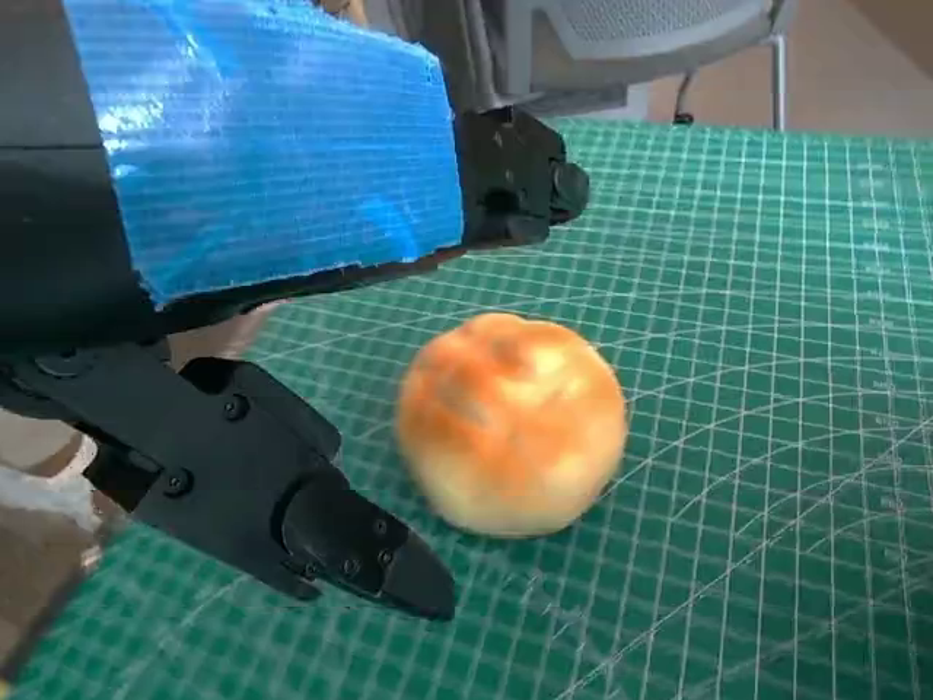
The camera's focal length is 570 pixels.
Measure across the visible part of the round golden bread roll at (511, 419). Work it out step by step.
Actual size ≈ 7.1 cm
Opposite edges: (488, 536), (531, 320)
Apparent size = sqrt((531 - 488)^2 + (536 - 320)^2) = 220 px
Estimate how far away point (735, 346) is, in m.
0.227
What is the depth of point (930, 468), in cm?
18.8
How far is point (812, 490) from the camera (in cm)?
18.8
